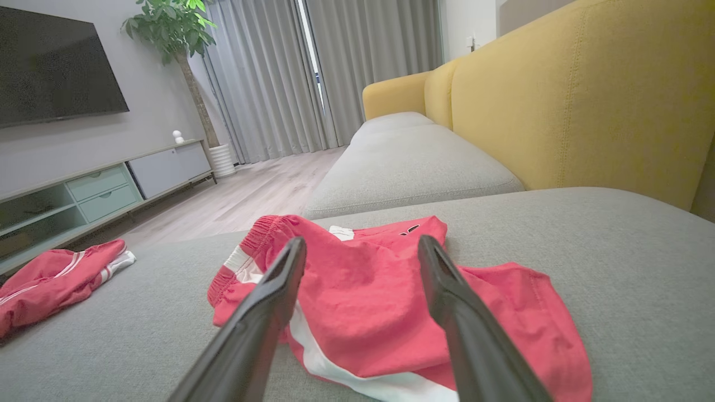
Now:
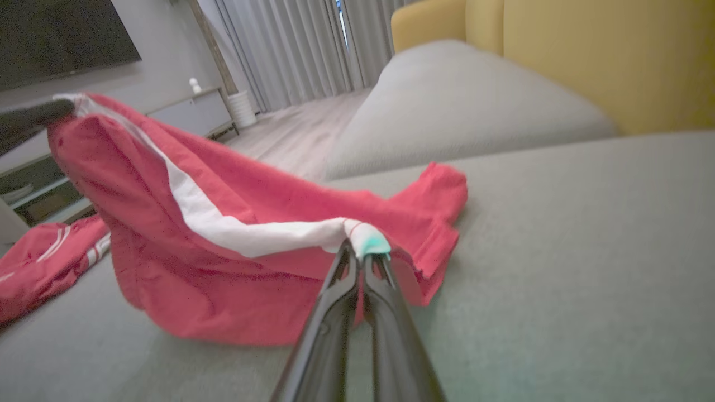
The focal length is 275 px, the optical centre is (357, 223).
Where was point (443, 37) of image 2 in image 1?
[406, 109]
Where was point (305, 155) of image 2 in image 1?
[282, 204]
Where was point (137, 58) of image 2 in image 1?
[125, 109]
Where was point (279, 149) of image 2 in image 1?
[257, 198]
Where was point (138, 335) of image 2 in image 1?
[164, 320]
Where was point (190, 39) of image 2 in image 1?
[177, 96]
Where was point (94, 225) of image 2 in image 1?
[105, 250]
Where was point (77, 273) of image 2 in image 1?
[91, 288]
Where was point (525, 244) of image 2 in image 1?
hidden
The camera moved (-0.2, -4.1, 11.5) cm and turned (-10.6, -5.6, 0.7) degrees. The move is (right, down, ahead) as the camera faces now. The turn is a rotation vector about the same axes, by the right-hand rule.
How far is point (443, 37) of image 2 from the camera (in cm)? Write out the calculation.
Match in image 1: (406, 109)
Lens distortion: small
With the camera's turn undone = (406, 109) rotated by (10.6, 5.6, -0.7) degrees = (439, 39)
Parallax in x = 439 - 443 = -4 px, too small to triangulate
Estimated depth: about 225.4 cm
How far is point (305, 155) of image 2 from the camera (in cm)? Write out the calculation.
Match in image 1: (282, 204)
Lens distortion: small
With the camera's turn undone = (282, 204) rotated by (10.6, 5.6, -0.7) degrees = (308, 153)
Parallax in x = 308 - 305 = 3 px, too small to triangulate
Estimated depth: about 176.7 cm
